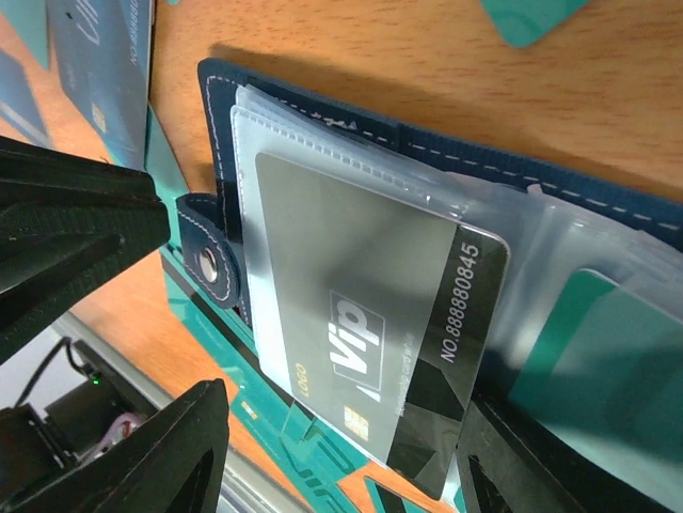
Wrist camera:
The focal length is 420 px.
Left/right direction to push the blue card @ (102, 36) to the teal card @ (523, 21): right.
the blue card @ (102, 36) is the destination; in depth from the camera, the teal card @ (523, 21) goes farther
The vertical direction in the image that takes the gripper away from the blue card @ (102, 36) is down.
